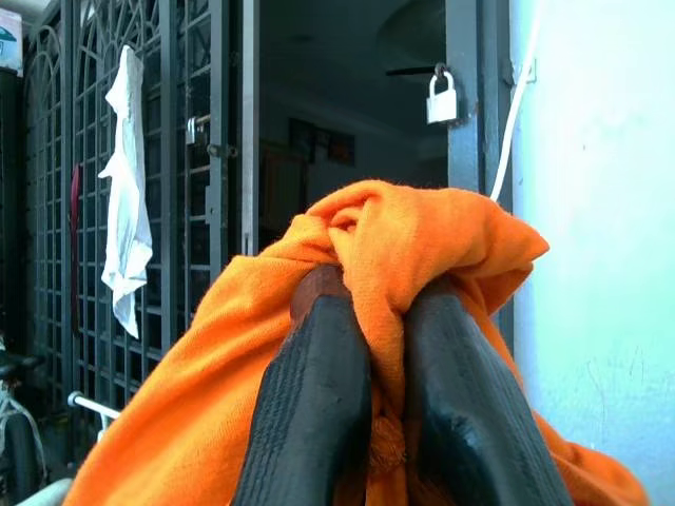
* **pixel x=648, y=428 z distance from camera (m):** 0.560
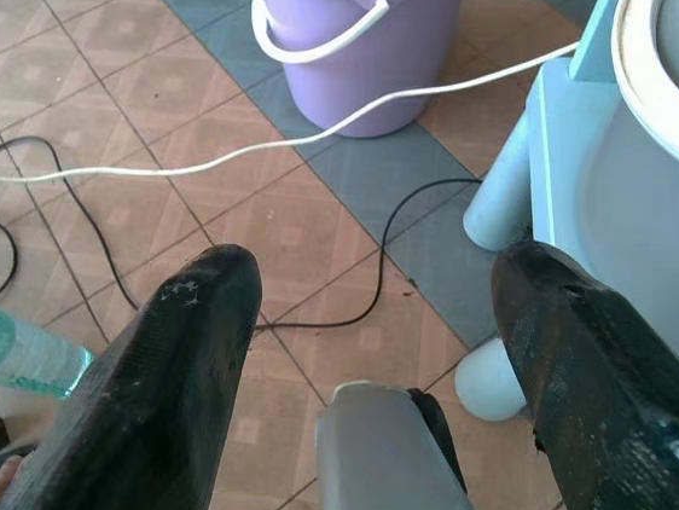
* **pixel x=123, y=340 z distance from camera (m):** 0.064
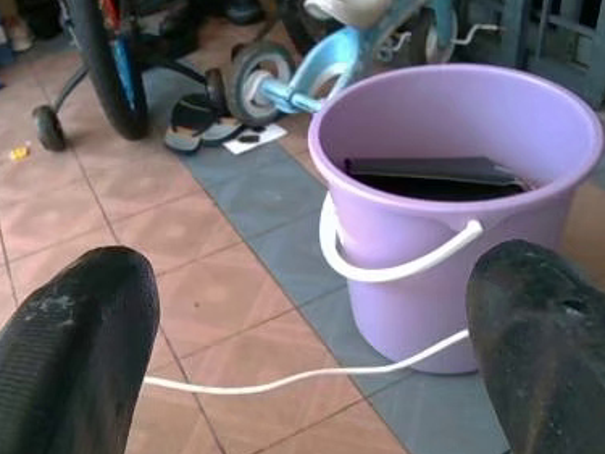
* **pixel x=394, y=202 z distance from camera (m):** 0.693
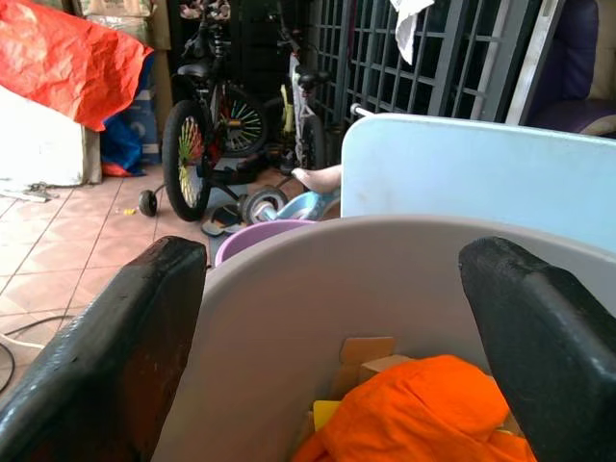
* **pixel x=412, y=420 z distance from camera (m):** 0.286
